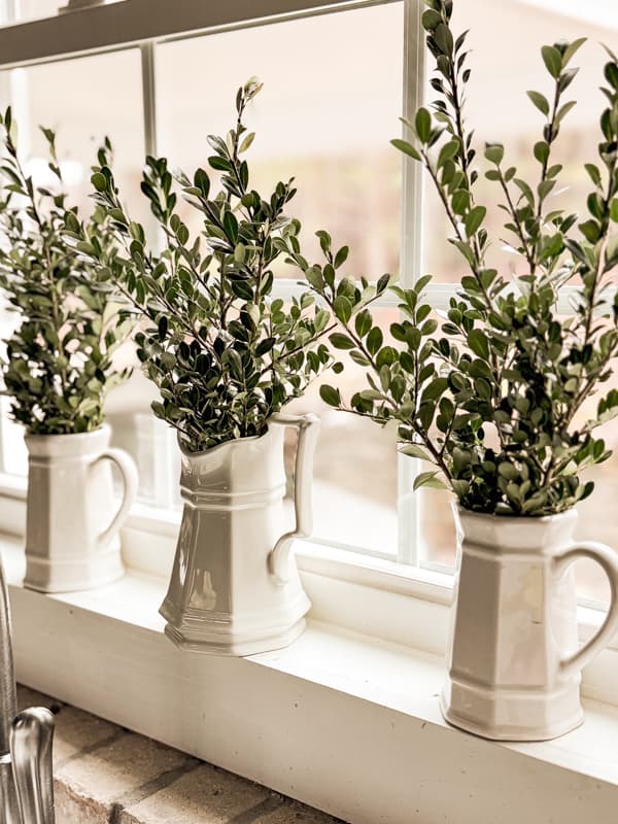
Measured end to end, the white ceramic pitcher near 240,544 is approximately 0.20m.
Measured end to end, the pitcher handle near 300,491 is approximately 0.14m.
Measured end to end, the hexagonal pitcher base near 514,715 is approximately 0.10m.
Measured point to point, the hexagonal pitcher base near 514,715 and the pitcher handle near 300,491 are 0.26m apart.
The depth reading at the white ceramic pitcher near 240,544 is 1.26m.
